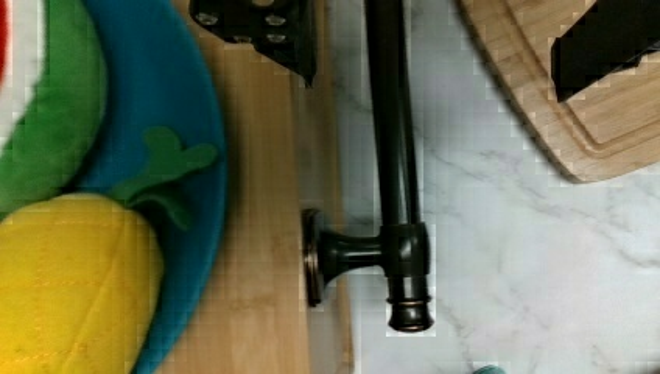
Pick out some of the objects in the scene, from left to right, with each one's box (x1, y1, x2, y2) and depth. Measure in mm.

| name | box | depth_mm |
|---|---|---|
| green plush watermelon | [0, 0, 107, 215] | 194 |
| yellow plush fruit | [0, 193, 163, 374] | 169 |
| blue plate | [75, 0, 227, 374] | 226 |
| wooden cutting board | [456, 0, 660, 182] | 307 |

